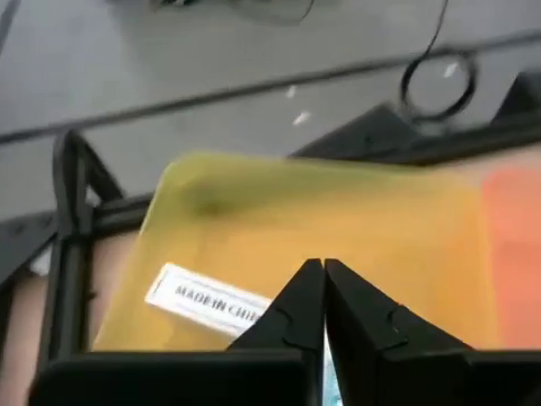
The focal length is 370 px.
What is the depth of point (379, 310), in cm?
7.1
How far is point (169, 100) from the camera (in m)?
1.600
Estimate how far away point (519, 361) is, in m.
0.034
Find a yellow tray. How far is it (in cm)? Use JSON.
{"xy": [249, 214], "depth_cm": 26.4}
